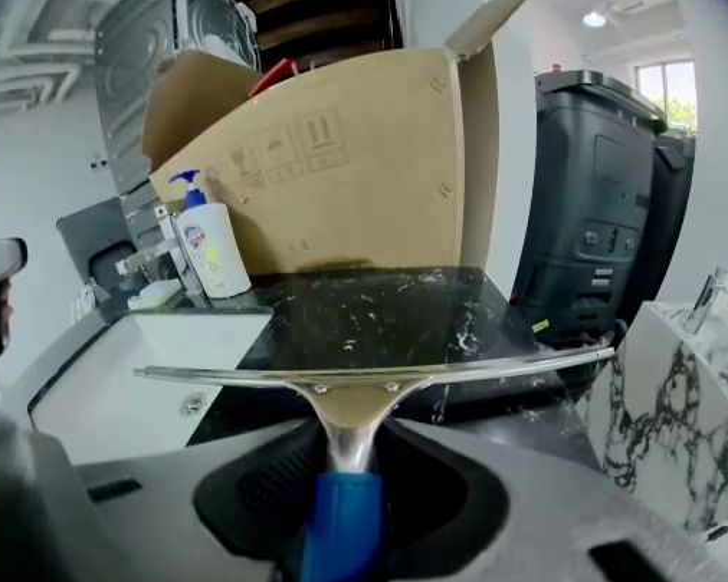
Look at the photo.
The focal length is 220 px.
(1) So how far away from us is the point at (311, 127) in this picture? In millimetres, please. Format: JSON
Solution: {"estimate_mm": 227}
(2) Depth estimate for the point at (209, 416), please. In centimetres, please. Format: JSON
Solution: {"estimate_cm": 13.8}
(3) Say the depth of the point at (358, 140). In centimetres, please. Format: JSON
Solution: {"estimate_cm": 23.5}
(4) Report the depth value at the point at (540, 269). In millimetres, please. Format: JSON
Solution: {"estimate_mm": 633}
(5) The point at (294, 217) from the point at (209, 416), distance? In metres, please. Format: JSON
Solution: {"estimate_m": 0.272}
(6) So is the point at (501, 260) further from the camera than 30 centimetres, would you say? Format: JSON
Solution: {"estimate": true}
